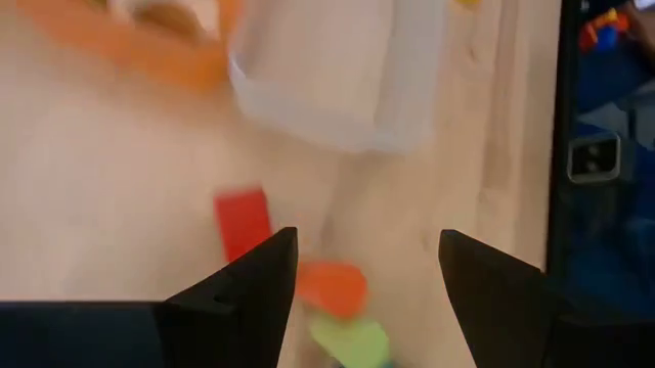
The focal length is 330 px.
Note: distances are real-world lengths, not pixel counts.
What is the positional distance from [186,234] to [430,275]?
18.9 centimetres

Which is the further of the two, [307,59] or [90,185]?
[307,59]

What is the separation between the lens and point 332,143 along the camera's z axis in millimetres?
258

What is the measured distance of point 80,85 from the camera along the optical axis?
0.202m

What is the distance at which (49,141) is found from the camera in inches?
7.55

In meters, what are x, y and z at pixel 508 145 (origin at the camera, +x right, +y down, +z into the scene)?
(0.176, -0.042, 0.327)

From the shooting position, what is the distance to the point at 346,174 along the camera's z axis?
258 millimetres

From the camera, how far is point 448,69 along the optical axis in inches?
12.38

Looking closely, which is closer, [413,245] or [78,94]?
[78,94]

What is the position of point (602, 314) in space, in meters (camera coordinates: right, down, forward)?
(0.047, 0.022, 0.057)

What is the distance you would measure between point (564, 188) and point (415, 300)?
207mm

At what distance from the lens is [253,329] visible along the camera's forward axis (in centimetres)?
6.6

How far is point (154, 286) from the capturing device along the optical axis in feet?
0.655

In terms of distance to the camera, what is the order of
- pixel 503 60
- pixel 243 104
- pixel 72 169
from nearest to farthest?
pixel 72 169 < pixel 243 104 < pixel 503 60

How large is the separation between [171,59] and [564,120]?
38.5 centimetres

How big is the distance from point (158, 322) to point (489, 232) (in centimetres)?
31.2

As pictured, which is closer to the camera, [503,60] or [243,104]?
[243,104]

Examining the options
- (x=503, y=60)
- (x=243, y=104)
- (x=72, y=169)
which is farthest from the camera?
(x=503, y=60)

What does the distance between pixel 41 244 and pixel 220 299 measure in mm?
186

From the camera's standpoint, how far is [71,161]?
0.636 ft

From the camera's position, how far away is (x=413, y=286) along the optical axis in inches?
10.39

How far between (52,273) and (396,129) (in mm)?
253

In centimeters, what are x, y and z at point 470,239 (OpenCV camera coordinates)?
(4.1, 1.5, 9.6)
